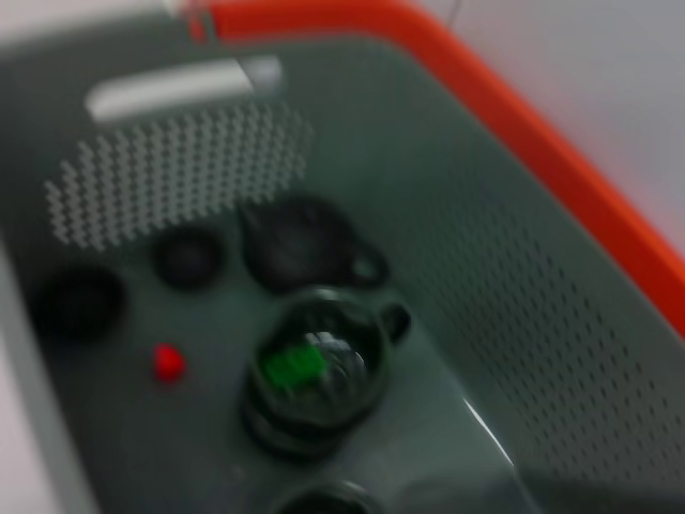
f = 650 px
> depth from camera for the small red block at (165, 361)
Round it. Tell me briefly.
The small red block at (165, 361) is at a depth of 0.40 meters.
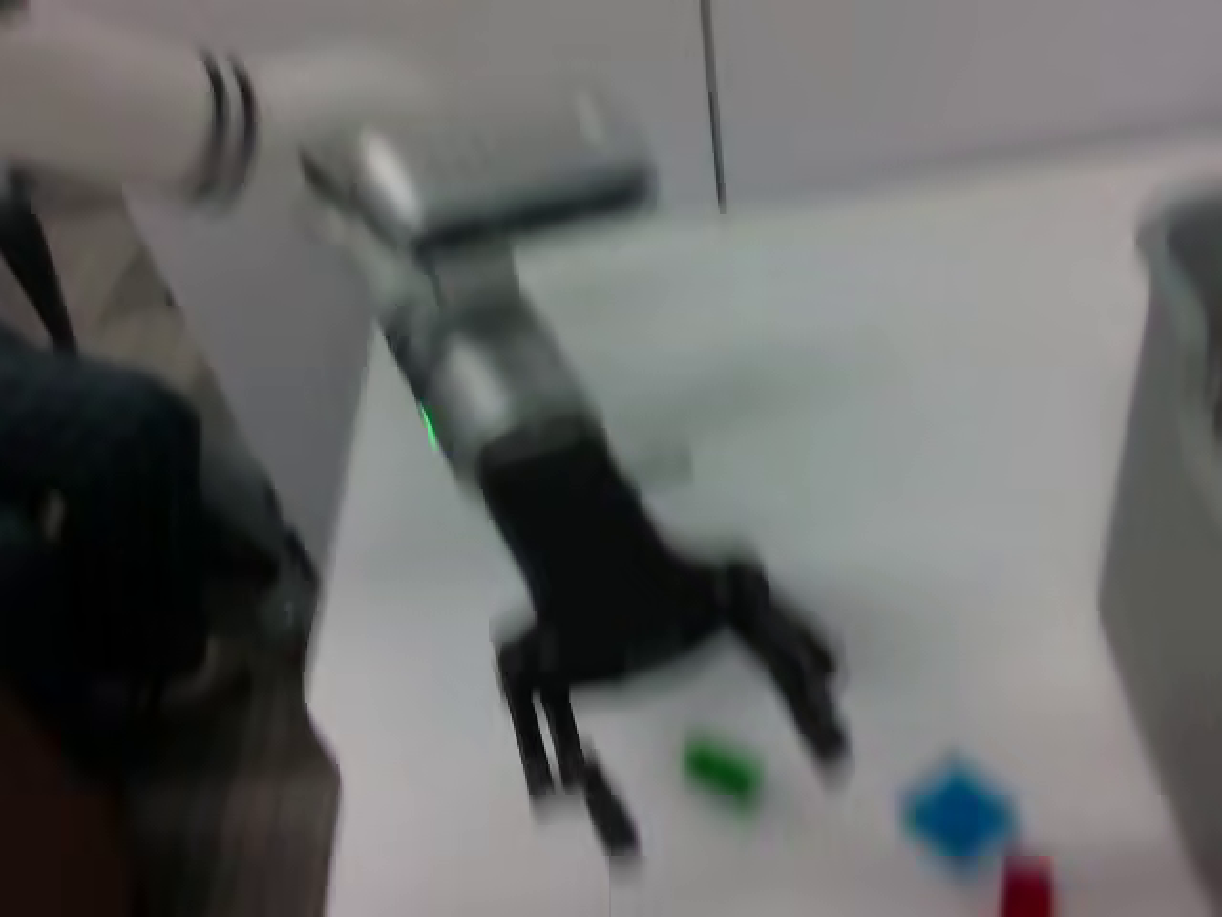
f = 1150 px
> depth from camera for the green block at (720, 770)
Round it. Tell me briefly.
The green block at (720, 770) is at a depth of 0.45 meters.
